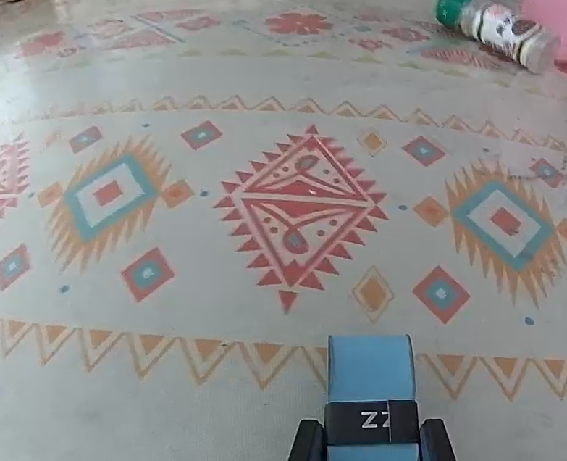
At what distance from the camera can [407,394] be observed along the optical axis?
0.11m

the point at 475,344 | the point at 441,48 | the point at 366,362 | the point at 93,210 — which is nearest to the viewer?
the point at 366,362

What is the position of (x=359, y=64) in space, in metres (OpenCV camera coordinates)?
(0.047, -0.115, 0.288)

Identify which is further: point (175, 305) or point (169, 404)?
point (175, 305)

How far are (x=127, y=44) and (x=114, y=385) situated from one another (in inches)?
11.38

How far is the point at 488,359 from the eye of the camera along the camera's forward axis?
0.460 ft

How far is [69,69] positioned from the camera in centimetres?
30.8

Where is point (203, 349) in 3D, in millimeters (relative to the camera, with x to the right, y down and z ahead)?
(-28, 39, 147)

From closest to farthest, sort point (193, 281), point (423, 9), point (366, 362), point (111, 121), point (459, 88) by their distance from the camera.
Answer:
1. point (366, 362)
2. point (193, 281)
3. point (111, 121)
4. point (459, 88)
5. point (423, 9)

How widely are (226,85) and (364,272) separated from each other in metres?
0.16

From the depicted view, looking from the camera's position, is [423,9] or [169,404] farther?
[423,9]

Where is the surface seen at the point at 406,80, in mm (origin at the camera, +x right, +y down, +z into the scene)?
(75, -100, 273)

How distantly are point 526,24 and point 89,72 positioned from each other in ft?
1.07

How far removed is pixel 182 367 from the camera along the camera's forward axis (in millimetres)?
143

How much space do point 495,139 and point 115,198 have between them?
204 millimetres

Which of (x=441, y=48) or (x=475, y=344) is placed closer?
(x=475, y=344)

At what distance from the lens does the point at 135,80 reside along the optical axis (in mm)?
281

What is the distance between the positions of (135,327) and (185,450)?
0.164 ft

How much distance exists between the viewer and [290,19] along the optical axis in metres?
0.35

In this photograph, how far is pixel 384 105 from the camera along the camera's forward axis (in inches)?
9.85

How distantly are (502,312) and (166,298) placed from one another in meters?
0.13

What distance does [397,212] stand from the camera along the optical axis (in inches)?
7.46

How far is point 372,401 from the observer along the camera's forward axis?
0.358ft
